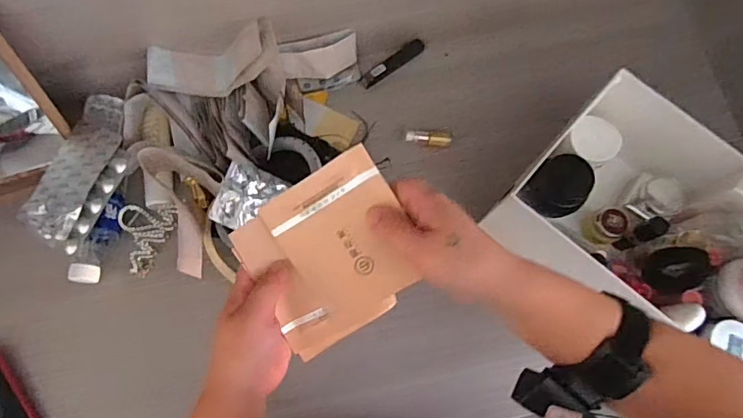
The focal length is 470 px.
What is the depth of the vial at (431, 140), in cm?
60.6
